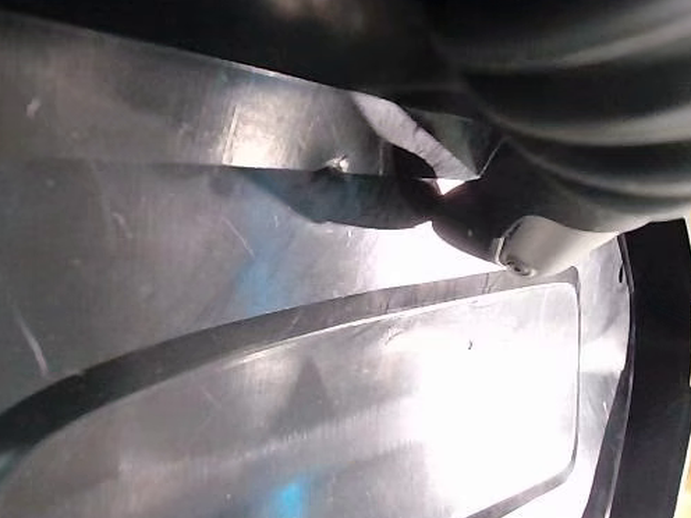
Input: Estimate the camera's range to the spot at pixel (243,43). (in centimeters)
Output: 6.3cm.
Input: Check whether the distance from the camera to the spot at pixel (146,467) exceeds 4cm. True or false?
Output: True.
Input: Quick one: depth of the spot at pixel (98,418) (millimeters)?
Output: 64mm.
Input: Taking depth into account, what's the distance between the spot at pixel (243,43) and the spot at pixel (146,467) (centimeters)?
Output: 6.8cm.
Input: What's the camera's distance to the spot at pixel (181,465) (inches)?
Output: 2.9in.
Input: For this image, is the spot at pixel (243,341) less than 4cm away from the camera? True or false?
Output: False.
